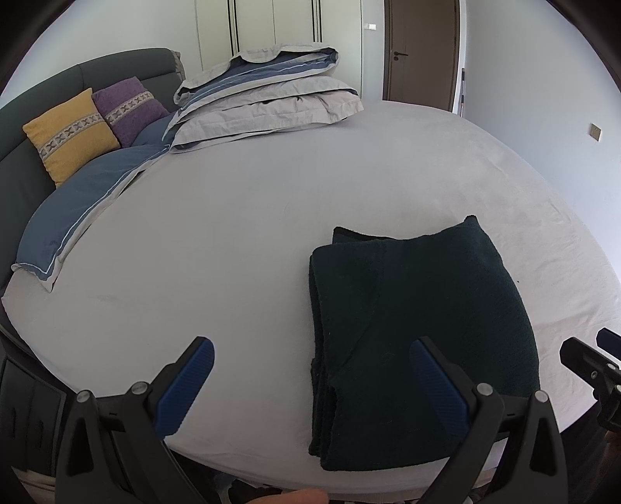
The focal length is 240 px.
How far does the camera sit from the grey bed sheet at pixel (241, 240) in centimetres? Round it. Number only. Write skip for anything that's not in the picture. 34
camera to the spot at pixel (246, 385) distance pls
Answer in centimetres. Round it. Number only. 20
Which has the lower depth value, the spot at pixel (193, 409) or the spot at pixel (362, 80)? spot at pixel (193, 409)
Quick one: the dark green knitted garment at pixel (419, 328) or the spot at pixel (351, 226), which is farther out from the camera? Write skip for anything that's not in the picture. spot at pixel (351, 226)
